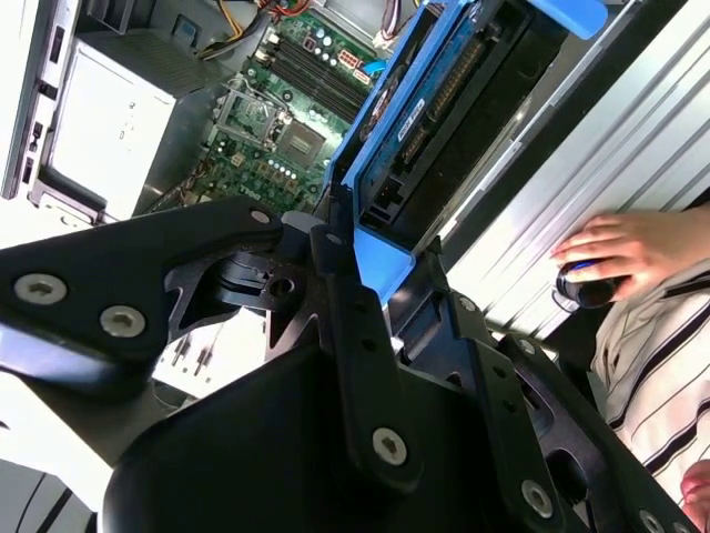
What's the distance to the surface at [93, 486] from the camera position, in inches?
~2.4 in
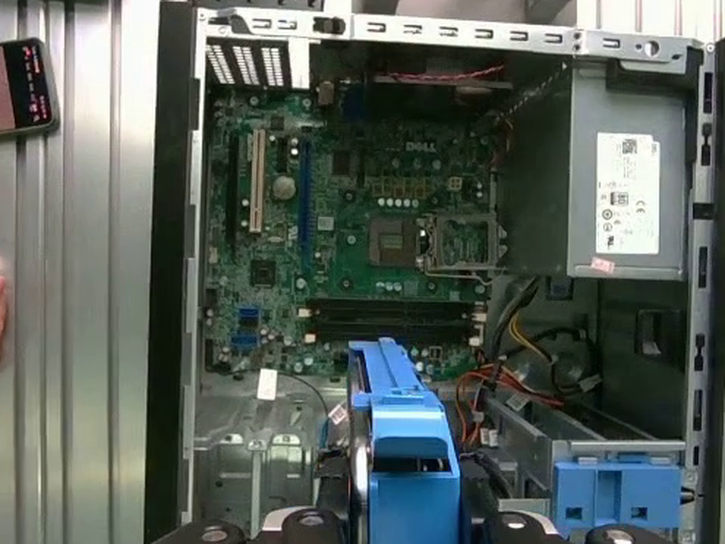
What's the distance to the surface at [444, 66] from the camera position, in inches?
~14.3 in
